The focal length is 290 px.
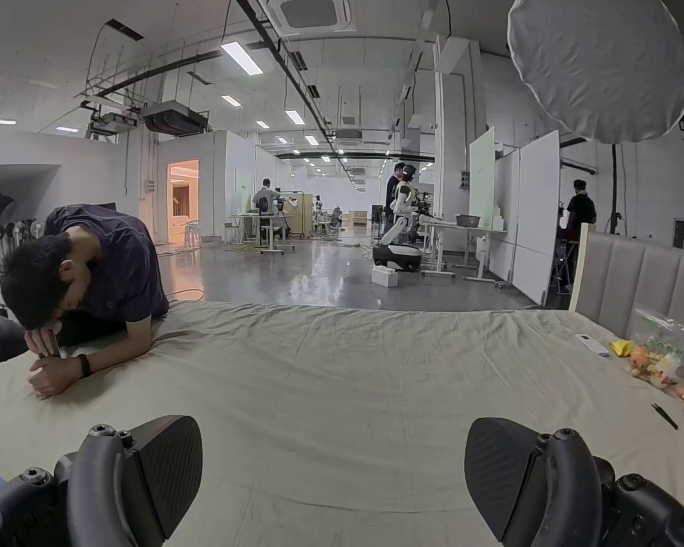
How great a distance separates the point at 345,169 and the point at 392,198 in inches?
121.41

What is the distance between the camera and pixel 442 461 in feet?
1.132

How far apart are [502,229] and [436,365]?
11.657 ft

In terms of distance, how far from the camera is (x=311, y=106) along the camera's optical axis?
6812 millimetres

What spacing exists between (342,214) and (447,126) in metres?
3.265

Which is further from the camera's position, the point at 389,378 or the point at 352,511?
the point at 389,378

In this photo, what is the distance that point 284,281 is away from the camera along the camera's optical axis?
3.625 metres

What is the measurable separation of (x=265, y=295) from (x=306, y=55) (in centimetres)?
611.8

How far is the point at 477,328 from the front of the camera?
0.856 metres

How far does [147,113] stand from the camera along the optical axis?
4.995 metres

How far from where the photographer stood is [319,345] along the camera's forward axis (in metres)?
0.733

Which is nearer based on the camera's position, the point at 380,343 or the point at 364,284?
the point at 380,343

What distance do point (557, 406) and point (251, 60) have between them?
17.627 feet

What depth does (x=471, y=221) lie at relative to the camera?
3.655 meters

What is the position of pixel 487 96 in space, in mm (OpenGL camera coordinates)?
(3405, 4181, -5340)

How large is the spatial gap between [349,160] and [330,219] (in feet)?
5.419

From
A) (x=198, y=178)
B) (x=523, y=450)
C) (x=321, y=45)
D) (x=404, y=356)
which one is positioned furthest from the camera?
(x=198, y=178)

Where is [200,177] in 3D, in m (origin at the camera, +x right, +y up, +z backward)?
(-3.598, 2.508, -6.508)

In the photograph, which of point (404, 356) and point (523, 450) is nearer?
point (523, 450)

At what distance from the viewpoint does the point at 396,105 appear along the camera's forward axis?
687.0 centimetres

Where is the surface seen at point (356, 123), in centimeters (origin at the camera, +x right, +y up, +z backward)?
(41.1, 417.4, -726.6)

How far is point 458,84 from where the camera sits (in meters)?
5.099

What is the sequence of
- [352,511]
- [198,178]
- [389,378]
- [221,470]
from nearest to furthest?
[352,511], [221,470], [389,378], [198,178]
